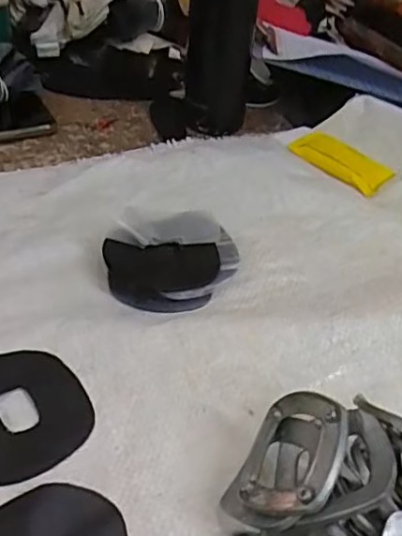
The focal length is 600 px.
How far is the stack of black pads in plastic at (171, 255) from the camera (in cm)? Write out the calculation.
Edges: (102, 258), (240, 259)
Physical size: about 10.0 cm
Size in pixels = sqrt((240 - 102)^2 + (259 - 258)^2) = 138 px
Depth = focal length * physical size / size in pixels = 600 * 10.0 / 138 = 43.5 cm
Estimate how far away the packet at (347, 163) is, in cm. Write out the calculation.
Edges: (299, 137), (382, 185)
Physical size: about 9.4 cm
Size in pixels = sqrt((382 - 299)^2 + (185 - 137)^2) = 96 px
Depth = focal length * physical size / size in pixels = 600 * 9.4 / 96 = 58.8 cm
